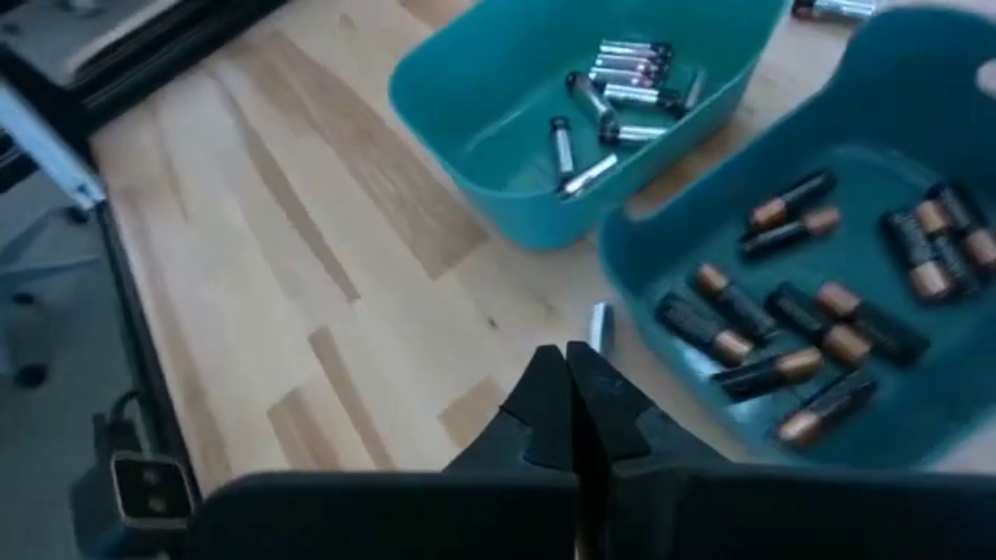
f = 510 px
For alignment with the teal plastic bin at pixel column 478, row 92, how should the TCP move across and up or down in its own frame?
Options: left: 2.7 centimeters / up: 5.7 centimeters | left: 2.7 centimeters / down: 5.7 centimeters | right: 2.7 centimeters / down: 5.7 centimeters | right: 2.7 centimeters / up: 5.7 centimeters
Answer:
left: 2.7 centimeters / up: 5.7 centimeters
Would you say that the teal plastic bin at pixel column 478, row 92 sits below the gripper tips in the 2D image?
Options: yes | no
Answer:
no
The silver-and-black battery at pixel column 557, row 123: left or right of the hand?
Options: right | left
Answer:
right
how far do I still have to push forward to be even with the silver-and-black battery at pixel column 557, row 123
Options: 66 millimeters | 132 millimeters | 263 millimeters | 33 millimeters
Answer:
263 millimeters
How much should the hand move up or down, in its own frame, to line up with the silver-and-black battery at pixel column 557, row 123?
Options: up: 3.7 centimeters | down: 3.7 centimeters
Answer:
up: 3.7 centimeters
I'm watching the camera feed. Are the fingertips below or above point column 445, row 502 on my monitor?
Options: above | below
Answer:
above
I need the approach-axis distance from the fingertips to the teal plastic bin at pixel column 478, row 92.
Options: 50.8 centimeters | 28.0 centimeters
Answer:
28.0 centimeters
